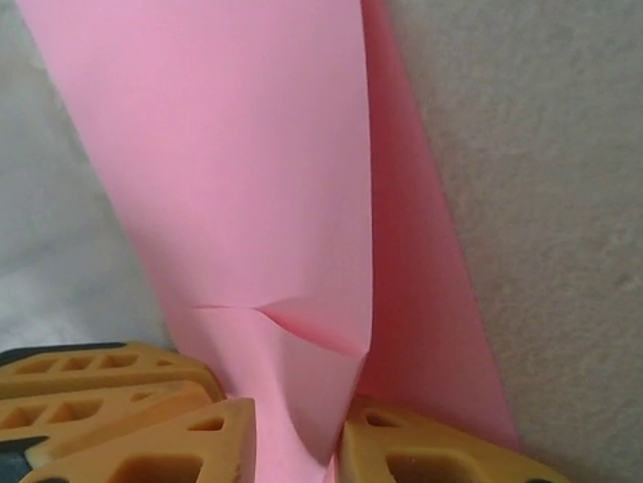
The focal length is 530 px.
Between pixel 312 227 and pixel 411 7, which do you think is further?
pixel 312 227

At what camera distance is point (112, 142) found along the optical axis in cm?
12.9

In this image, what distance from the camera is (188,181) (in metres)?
0.111

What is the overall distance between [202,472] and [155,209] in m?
0.075

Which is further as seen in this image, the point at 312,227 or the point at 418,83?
the point at 312,227

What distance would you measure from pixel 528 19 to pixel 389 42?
18 mm

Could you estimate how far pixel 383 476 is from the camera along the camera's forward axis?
6.6cm

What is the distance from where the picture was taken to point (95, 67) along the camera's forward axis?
0.122 m

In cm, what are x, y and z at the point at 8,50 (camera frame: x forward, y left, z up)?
(15.9, 9.8, 6.0)

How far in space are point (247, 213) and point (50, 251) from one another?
14.0 centimetres

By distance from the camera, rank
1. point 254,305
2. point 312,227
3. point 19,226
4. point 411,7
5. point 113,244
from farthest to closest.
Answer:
point 19,226
point 113,244
point 254,305
point 312,227
point 411,7

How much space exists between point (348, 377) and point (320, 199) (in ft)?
0.104

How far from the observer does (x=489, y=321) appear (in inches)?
2.87

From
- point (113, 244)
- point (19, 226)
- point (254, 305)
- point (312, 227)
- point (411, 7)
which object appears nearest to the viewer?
point (411, 7)

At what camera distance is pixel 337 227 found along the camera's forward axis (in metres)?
0.086

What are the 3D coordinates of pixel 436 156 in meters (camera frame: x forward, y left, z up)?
(0.069, -0.015, 0.011)

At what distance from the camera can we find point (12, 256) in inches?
10.08

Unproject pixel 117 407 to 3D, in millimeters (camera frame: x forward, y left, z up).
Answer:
(115, 45, -37)

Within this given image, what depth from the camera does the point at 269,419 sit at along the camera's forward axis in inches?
4.72

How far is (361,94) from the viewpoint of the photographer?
0.073 meters

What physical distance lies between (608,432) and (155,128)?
0.098 m

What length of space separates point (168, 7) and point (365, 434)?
0.080m

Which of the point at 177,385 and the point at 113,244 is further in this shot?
the point at 113,244
